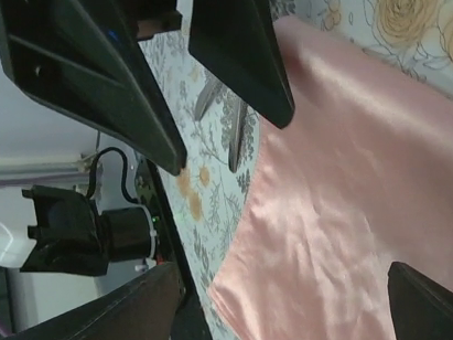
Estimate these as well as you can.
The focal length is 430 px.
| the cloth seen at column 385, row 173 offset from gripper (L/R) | Right: 50 mm. |
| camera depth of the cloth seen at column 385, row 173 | 213 mm. |
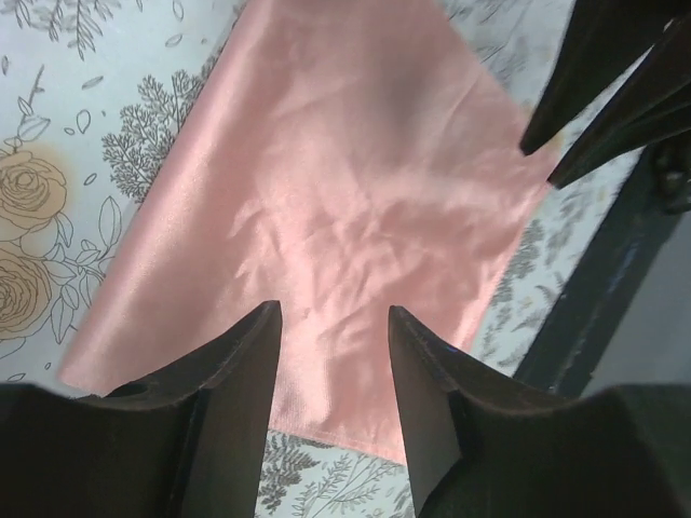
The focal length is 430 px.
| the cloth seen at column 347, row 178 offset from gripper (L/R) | Right: 6 mm. |
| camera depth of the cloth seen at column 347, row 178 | 229 mm. |
